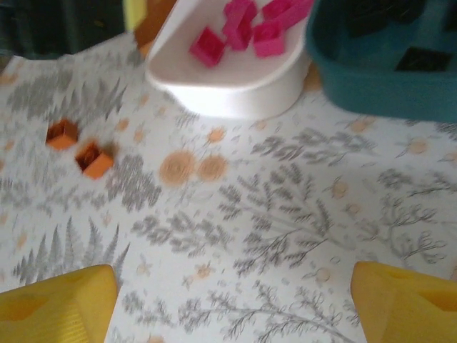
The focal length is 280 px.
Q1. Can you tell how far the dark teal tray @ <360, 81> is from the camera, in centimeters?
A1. 19.2cm

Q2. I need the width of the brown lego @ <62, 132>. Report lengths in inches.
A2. 1.5in

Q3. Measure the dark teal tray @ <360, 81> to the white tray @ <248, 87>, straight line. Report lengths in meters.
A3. 0.082m

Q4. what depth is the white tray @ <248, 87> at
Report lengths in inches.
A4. 8.7in

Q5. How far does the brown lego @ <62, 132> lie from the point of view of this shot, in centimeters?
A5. 36.2cm

